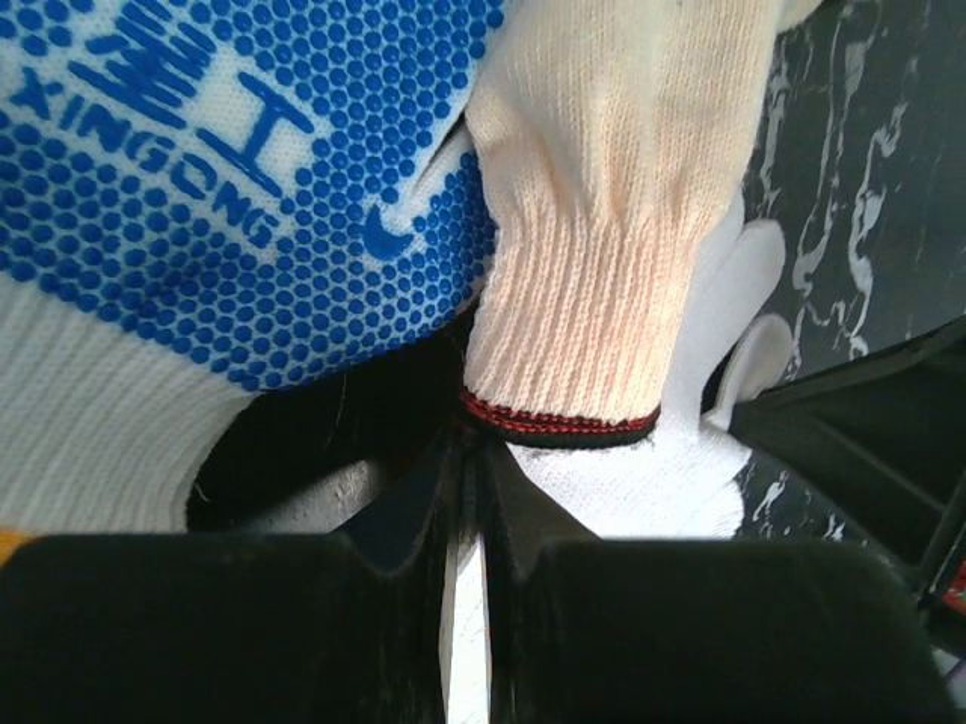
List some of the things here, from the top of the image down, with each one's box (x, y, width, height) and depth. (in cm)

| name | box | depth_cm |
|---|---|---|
| blue dotted white glove | [0, 0, 504, 529] | 10.5 |
| white glove | [448, 196, 344, 526] | 20.2 |

